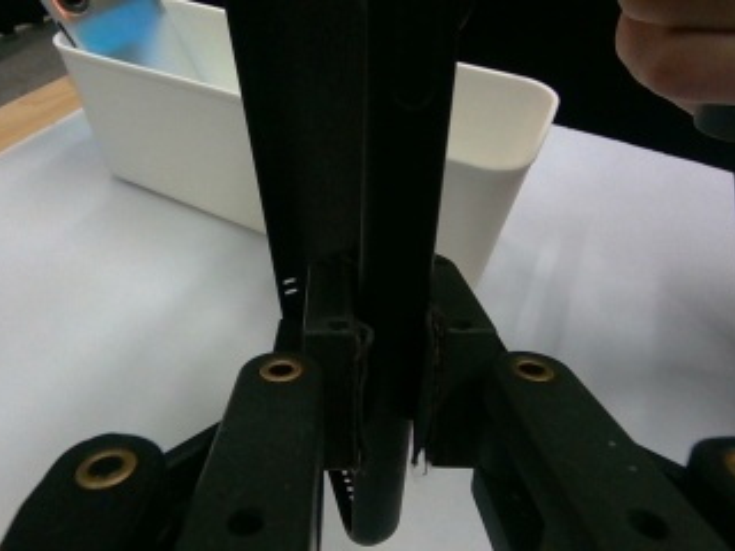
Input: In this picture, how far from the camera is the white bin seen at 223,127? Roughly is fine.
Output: roughly 25 cm
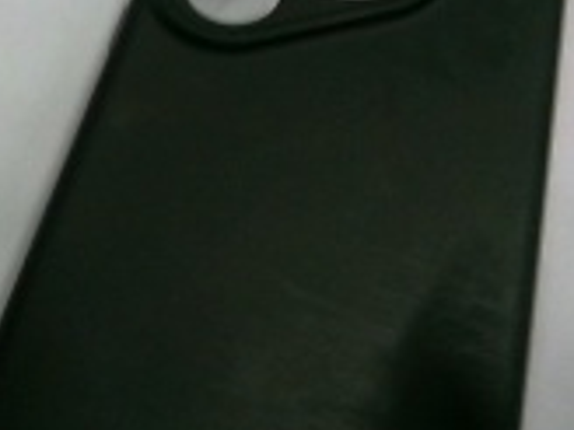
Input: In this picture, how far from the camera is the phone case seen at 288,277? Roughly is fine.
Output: roughly 12 cm
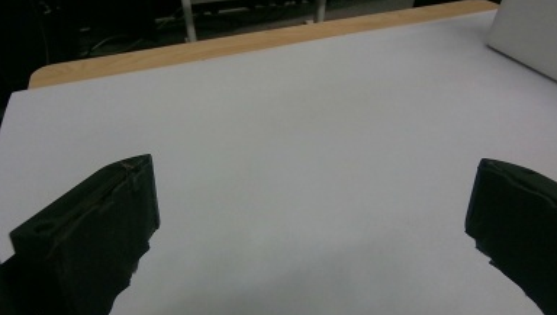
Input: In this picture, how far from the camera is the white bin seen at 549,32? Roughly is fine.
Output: roughly 35 cm
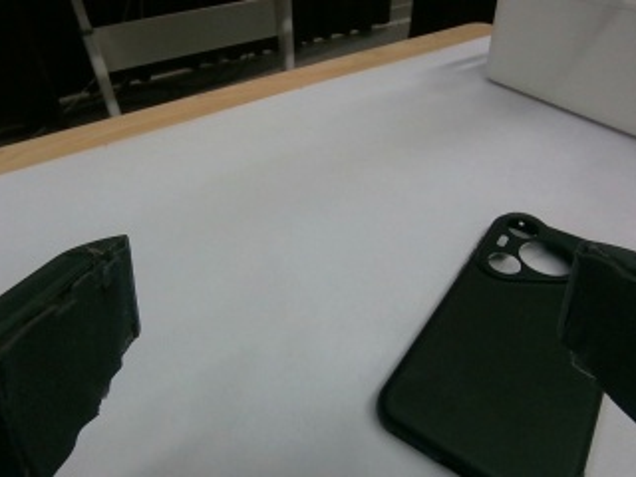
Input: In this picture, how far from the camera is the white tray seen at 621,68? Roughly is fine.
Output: roughly 34 cm
